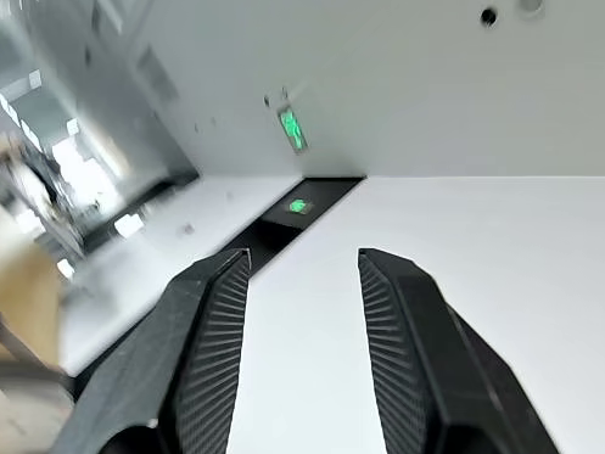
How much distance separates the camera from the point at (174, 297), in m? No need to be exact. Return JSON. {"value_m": 0.07}
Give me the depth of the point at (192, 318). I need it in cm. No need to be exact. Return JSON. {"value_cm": 7}
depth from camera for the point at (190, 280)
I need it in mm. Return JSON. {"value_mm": 75}
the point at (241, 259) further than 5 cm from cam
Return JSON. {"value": true}
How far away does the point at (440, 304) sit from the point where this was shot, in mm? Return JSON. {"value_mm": 67}
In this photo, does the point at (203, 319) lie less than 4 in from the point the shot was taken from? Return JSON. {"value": true}
